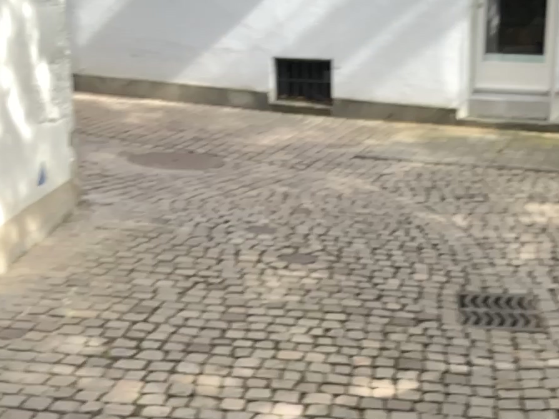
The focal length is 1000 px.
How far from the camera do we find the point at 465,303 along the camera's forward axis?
450 centimetres

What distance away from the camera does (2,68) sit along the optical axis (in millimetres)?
4875

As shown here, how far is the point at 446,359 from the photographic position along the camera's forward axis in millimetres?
3815

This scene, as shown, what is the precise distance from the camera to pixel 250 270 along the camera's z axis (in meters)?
4.89

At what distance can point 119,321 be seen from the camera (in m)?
4.15

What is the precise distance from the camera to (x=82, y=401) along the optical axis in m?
3.38

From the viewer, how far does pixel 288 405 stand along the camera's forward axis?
3.37 m

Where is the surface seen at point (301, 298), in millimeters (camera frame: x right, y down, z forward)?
(101, 398, 4501)

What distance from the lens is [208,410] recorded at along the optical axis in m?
3.33

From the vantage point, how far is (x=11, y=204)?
503 centimetres
